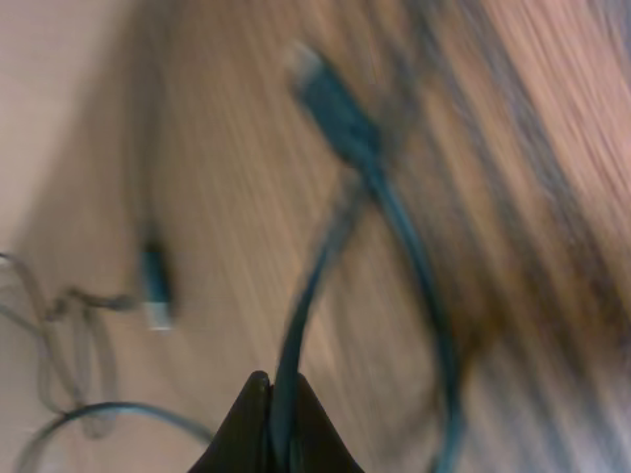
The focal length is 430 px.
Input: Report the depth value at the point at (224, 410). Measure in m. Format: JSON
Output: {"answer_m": 0.180}
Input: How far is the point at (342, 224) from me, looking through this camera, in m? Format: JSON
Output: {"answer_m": 0.114}
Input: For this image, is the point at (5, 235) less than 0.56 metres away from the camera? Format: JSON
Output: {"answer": true}
